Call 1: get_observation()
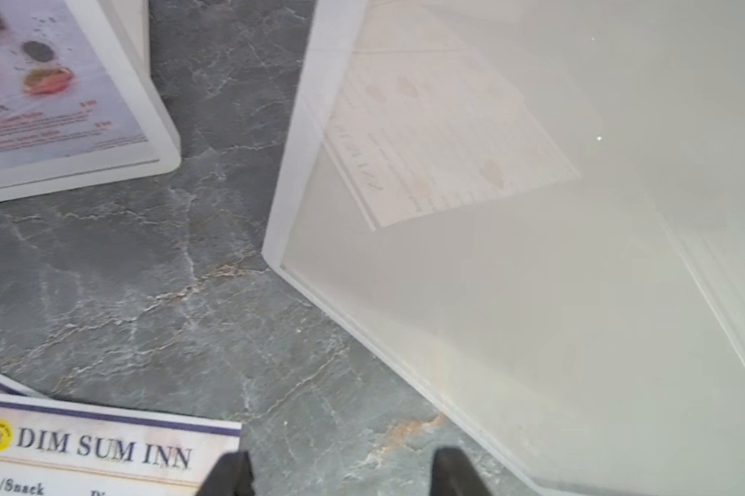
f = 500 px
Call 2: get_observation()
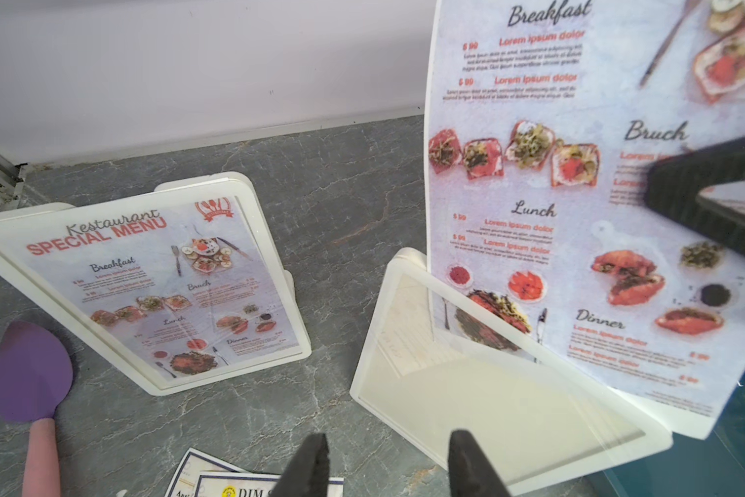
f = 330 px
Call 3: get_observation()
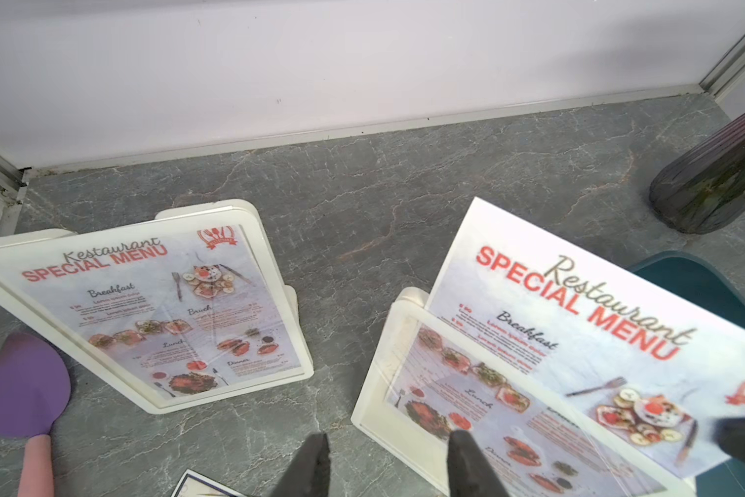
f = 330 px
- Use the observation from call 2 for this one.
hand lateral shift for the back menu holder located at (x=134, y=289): 186 mm left
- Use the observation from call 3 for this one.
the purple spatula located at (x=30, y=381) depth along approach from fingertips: 194 mm
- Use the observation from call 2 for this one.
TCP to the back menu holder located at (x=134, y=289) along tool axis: 153 mm
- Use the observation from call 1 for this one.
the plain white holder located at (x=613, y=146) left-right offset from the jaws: 45 mm right
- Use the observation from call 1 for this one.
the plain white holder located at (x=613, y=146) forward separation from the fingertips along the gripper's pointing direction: 12 mm
